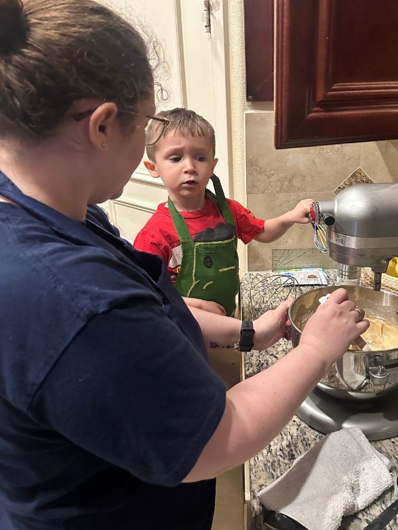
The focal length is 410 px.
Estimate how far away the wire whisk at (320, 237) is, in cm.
81.2
